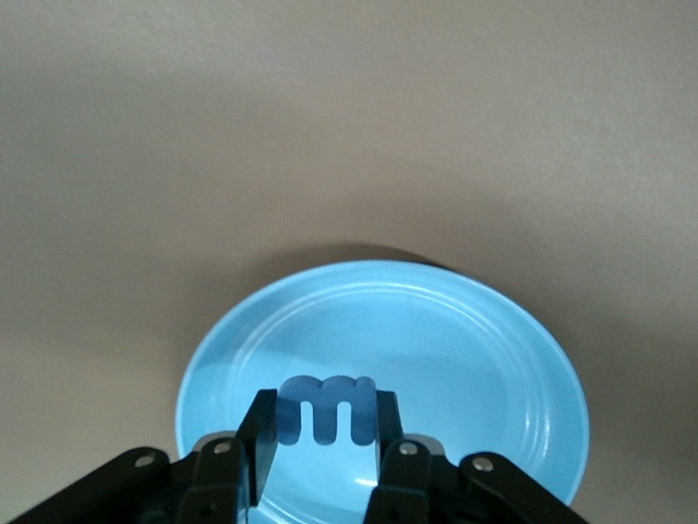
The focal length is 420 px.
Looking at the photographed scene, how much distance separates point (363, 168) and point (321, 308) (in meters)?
0.066

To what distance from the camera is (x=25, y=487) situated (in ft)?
0.846

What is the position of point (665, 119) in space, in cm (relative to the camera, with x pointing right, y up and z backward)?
(13.0, 6.1, -17.3)

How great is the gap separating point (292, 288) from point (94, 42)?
0.437 feet

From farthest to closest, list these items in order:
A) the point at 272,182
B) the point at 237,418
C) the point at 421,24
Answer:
the point at 237,418 > the point at 272,182 > the point at 421,24

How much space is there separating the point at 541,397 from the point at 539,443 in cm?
2.8

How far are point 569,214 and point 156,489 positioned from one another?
0.609ft

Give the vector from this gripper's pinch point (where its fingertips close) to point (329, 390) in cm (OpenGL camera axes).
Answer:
(0.3, 2.0, 1.8)

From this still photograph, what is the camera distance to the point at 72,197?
0.198 metres

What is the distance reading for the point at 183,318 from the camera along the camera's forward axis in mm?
215

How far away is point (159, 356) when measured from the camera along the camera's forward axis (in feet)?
0.733

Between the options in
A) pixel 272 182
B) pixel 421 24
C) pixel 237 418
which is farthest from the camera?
pixel 237 418

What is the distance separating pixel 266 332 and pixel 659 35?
20.4cm

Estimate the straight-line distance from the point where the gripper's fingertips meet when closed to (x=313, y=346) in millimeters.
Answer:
51

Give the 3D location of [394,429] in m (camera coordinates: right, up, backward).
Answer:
(0.013, -0.051, -0.131)

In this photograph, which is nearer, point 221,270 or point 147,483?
point 147,483

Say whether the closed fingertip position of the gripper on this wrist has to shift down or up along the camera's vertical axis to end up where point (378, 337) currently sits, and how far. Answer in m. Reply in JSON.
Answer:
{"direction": "up", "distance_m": 0.028}

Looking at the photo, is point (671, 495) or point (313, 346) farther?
point (671, 495)

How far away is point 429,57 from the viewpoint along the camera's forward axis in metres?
0.171

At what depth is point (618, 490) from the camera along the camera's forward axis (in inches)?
9.22

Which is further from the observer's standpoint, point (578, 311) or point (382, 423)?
point (578, 311)

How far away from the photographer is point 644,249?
191 millimetres

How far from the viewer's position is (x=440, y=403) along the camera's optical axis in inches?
8.49

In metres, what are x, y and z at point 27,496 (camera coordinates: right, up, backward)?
(-0.201, -0.142, -0.260)

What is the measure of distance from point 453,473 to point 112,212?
0.184 metres

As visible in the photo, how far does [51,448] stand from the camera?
24.7 centimetres

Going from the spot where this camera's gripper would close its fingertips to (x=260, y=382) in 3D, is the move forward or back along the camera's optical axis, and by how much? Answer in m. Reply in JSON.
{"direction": "forward", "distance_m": 0.052}
